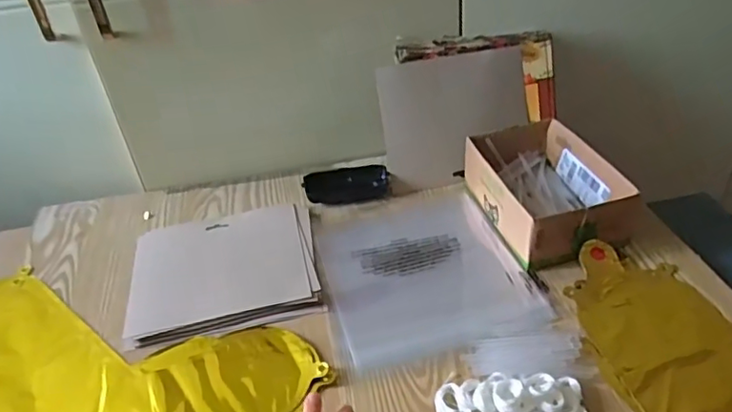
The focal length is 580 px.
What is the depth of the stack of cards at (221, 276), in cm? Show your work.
Opposite edges: (128, 295), (314, 259)
Actual size: about 21.3 cm
Size in the image = sqrt((314 - 128)^2 + (295 - 259)^2) = 189 px
Distance = focal length * actual size / size in the image = 580 * 21.3 / 189 = 65.4 cm
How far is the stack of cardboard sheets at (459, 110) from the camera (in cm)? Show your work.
Opposite edges: (380, 110), (556, 111)
Actual size: about 23.0 cm
Size in the image = sqrt((556 - 380)^2 + (111 - 110)^2) = 176 px
Distance = focal length * actual size / size in the image = 580 * 23.0 / 176 = 75.8 cm
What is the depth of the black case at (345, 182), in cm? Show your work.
Opposite edges: (304, 189), (389, 180)
Actual size: about 11.2 cm
Size in the image = sqrt((389 - 304)^2 + (189 - 180)^2) = 85 px
Distance = focal length * actual size / size in the image = 580 * 11.2 / 85 = 76.4 cm
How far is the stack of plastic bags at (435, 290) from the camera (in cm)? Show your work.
Opposite edges: (345, 343), (544, 295)
Actual size: about 22.9 cm
Size in the image = sqrt((544 - 345)^2 + (343 - 295)^2) = 205 px
Distance = focal length * actual size / size in the image = 580 * 22.9 / 205 = 64.8 cm
